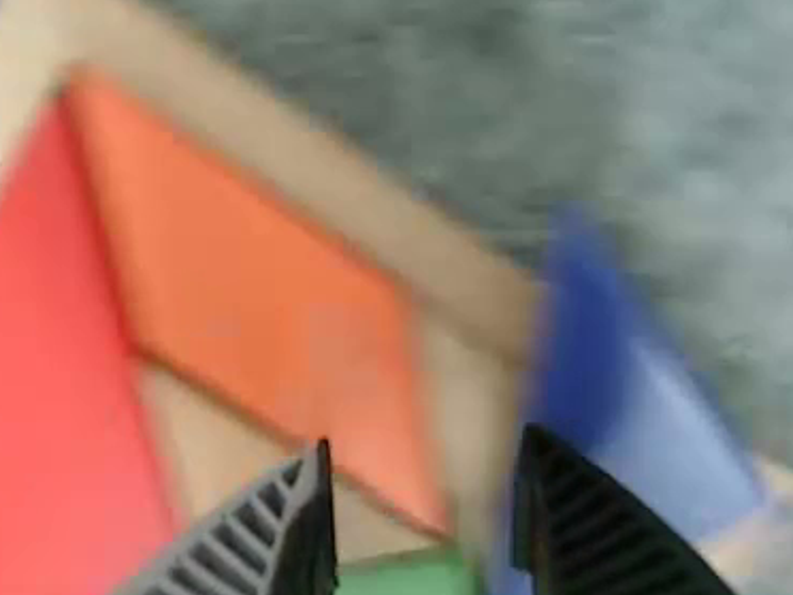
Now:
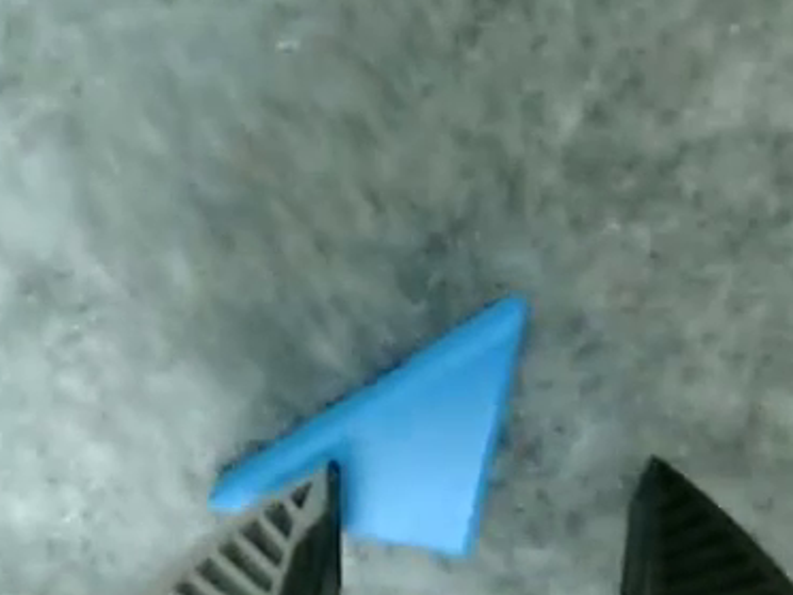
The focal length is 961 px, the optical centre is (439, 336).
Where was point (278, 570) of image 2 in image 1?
on the gripper
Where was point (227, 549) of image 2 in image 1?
on the gripper
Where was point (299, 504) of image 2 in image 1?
on the gripper
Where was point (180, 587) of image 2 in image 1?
on the gripper
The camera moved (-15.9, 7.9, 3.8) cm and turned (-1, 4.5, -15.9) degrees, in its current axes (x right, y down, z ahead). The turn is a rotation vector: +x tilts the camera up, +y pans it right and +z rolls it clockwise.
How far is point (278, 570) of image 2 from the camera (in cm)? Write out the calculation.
Match in image 1: it moves with the camera, so can't triangulate
Depth by eye ≈ 10.0 cm
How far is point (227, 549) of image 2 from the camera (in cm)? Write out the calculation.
Match in image 1: it moves with the camera, so can't triangulate
Depth by eye ≈ 10.4 cm
